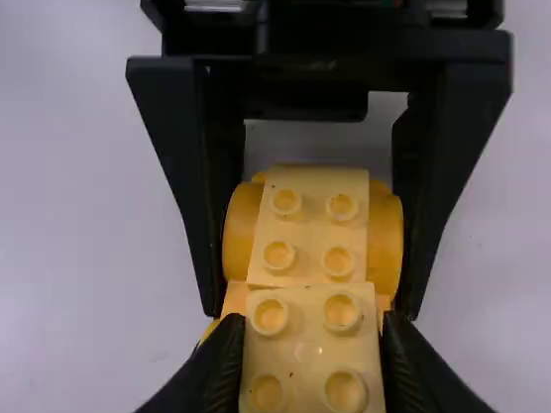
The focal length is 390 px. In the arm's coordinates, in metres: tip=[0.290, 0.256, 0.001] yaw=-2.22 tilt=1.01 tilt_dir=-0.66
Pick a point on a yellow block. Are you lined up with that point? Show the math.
Yellow block: at (308, 353)
Going straight down, the gripper lands at: (319, 335)
Offset right in the picture ≈ -0.003 m
Offset up in the picture ≈ -0.005 m
Picture right, in the arm's axes = (cos(yaw), sin(yaw)) = (cos(-2.22), sin(-2.22)) = (-0.605, -0.797)
Picture up, in the arm's axes = (-sin(yaw), cos(yaw)) = (0.797, -0.605)
Move = offset right × picture right + offset up × picture up = -0.003 × (-0.605, -0.797) + (-0.005) × (0.797, -0.605) = (-0.002, 0.005) m
Goal = tip + move = (0.290, 0.256) + (-0.002, 0.005) = (0.288, 0.261) m
Length of the move = √((-0.002)² + 0.005²) = 0.005 m
Lined up (within 0.02 m)? 0.005 < 0.02, so yes
